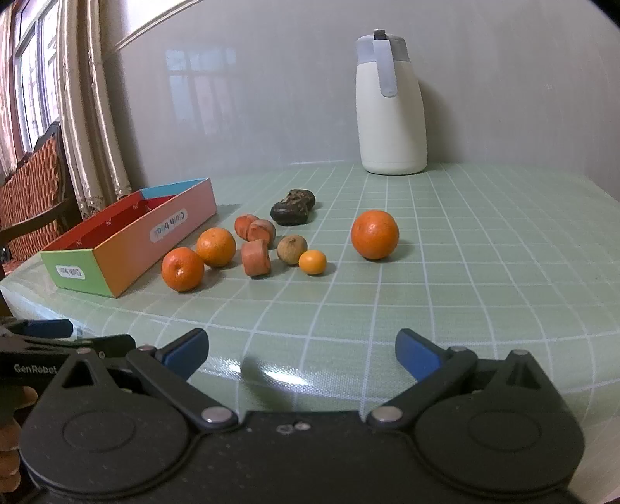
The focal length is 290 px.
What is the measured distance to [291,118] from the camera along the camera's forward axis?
62.3 cm

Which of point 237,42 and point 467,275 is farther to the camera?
point 237,42

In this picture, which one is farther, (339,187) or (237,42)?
(237,42)

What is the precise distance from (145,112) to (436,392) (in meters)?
0.997

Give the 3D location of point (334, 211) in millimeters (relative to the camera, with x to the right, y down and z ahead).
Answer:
(42, -69, 373)

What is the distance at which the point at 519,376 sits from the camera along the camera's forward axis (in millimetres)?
68

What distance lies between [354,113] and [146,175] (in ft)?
2.311

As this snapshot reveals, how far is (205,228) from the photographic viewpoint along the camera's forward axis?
0.399 metres

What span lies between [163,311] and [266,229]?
131 millimetres

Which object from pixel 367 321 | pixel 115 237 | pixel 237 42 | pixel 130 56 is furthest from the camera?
pixel 130 56

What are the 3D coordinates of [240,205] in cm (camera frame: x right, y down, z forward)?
(-10.5, -9.9, 46.7)

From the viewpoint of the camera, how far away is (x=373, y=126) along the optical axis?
1.520 ft

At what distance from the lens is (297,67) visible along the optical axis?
554mm

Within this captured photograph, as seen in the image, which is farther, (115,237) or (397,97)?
(397,97)

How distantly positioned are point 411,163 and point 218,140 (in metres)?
0.510

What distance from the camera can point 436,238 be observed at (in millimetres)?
271

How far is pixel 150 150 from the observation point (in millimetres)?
791

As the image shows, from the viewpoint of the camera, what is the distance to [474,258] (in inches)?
8.91

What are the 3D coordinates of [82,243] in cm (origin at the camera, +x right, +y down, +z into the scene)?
(-34.6, -3.3, 35.4)

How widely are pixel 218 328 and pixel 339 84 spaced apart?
1.923ft

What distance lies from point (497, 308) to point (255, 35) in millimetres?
735

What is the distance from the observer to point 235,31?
53.5 centimetres

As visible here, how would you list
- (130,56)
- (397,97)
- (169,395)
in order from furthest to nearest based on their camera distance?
(130,56)
(397,97)
(169,395)
